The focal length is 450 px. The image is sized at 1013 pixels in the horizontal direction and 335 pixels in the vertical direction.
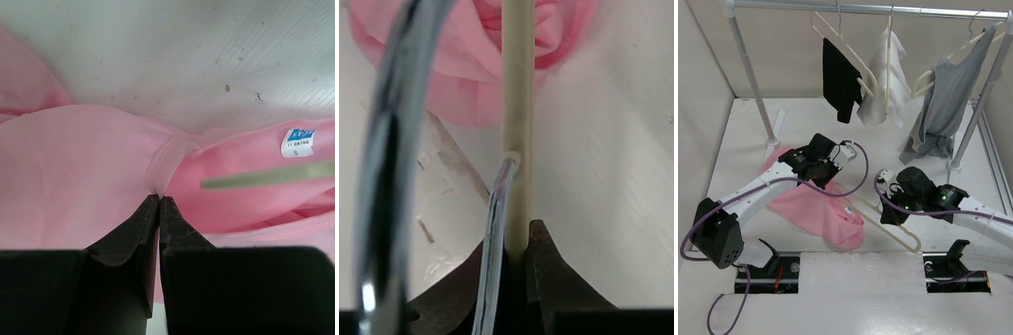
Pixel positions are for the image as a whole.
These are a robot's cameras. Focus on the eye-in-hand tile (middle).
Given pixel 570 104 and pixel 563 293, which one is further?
pixel 570 104

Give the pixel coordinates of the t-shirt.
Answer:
(469, 42)

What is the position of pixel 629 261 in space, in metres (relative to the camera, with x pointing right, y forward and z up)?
(0.069, 0.247, -0.052)

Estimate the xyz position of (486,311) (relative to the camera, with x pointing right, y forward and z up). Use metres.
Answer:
(-0.003, 0.080, -0.026)

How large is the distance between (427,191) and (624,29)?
15.8 centimetres

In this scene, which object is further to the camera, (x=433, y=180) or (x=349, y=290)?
(x=349, y=290)

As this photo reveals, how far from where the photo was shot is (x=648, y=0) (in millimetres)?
215

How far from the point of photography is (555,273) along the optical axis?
9.7cm

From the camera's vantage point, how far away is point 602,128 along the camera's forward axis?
23.9 centimetres

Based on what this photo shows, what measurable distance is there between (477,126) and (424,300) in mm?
192

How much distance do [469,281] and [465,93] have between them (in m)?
0.176

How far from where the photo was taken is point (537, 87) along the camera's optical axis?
0.250 m

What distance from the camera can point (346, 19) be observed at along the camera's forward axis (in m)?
0.297

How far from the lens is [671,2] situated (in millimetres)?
211

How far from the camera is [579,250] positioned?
0.259 metres

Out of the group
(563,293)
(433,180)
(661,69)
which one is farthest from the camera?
(433,180)

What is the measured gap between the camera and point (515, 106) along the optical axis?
0.395 feet

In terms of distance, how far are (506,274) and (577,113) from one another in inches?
6.03
